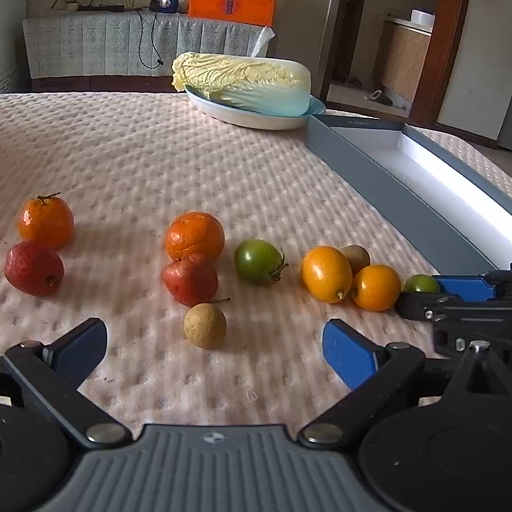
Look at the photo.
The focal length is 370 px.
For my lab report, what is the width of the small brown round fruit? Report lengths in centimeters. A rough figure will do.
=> 2cm
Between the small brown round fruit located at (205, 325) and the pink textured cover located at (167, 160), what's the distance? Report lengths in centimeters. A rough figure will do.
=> 22cm
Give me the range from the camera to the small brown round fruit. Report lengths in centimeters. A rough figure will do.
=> 19cm
